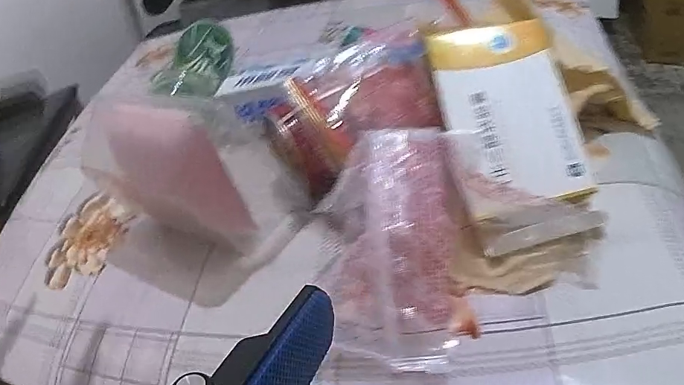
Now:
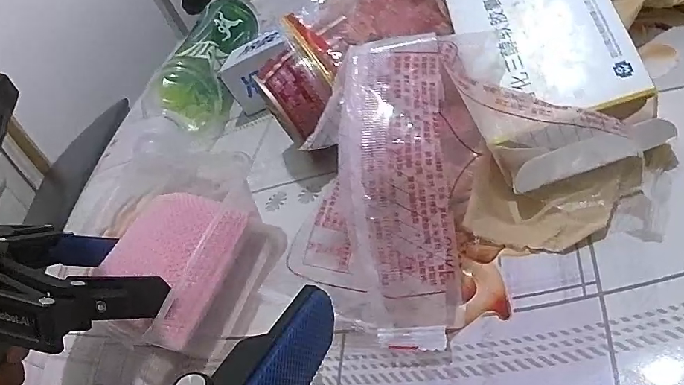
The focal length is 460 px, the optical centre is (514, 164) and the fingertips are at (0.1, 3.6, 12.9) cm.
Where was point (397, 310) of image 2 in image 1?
[409, 344]
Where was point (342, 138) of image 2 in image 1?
[367, 205]
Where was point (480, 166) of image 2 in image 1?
[461, 231]
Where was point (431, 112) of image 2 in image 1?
[436, 191]
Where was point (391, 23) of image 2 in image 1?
[384, 98]
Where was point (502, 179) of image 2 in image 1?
[477, 242]
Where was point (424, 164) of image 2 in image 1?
[432, 231]
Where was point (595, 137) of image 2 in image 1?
[553, 219]
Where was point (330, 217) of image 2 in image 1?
[352, 267]
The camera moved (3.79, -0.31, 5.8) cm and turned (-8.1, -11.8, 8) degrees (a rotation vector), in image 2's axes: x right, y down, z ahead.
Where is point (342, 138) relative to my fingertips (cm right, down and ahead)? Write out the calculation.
Same point in image 1: (367, 205)
Lens distortion: small
Without the rotation = (367, 205) rotated by (8.1, 11.8, -8) degrees = (469, 152)
Shift in x = 469 - 342 = 127 px
Pixels from centre = 469 - 514 = -45 px
Depth = (focal length * move right - pixels from centre * move ahead) / shift = (460 * 3.79 - (-45) * 5.8) / 127 = (1743.4 - (-261)) / 127 = 2004.4 / 127 = 15.8 cm
Right of the camera: about -6.2 cm
Down from the camera: about -1.0 cm
From the fingertips = (right, down, depth) - fingertips = (-6.2, -1.0, 15.8) - (0.1, 3.6, 12.9) = (-6.3, -4.6, 2.9) cm
Between the fingers? no
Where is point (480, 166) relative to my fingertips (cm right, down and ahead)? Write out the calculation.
Same point in image 1: (461, 231)
Lens distortion: small
Without the rotation = (461, 231) rotated by (8.1, 11.8, -8) degrees = (561, 165)
Shift in x = 561 - 480 = 81 px
Pixels from centre = 561 - 514 = 47 px
Depth = (focal length * move right - pixels from centre * move ahead) / shift = (460 * 3.79 - 47 * 5.8) / 81 = (1743.4 - 272.6) / 81 = 1470.8 / 81 = 18.2 cm
Right of the camera = (x - centre x) * depth / focal length = (480 - 514) * 18.2 / 460 = -1.3 cm
Down from the camera = (y - centre y) * depth / focal length = (166 - 164) * 18.2 / 460 = 0.1 cm
From the fingertips = (right, down, depth) - fingertips = (-1.3, 0.1, 18.2) - (0.1, 3.6, 12.9) = (-1.4, -3.5, 5.3) cm
Between the fingers? no
